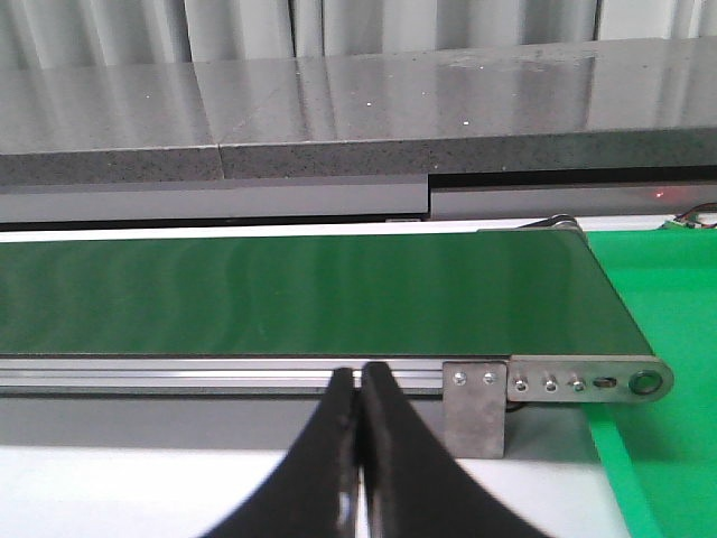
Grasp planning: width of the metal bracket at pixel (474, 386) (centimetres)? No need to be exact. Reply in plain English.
The metal bracket at pixel (474, 386) has a width of 3 cm.
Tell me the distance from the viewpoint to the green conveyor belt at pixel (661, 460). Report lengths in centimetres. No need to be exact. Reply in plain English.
From the viewpoint of this photo, the green conveyor belt at pixel (661, 460) is 31 cm away.
